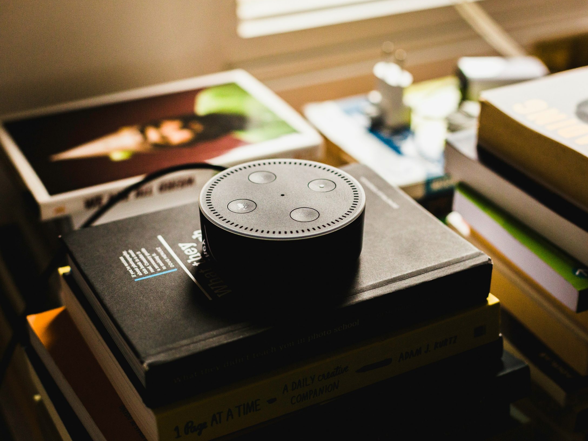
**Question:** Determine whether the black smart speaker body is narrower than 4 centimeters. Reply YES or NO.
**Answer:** NO

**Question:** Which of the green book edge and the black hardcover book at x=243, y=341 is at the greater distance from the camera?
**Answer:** green book edge

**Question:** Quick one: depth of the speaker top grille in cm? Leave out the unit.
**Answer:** 48.8

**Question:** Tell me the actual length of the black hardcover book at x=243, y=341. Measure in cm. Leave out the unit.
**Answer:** 19.9

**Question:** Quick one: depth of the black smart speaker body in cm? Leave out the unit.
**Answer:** 46.9

